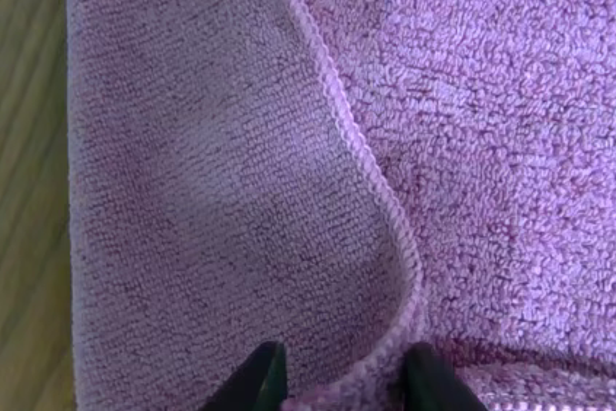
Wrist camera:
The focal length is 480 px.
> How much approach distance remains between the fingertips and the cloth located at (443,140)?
3.5cm.
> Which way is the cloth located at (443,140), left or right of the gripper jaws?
Right.
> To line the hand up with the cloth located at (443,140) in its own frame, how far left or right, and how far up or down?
Right by 2.5cm, then up by 3.6cm.
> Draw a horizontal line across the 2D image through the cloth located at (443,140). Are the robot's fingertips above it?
No.
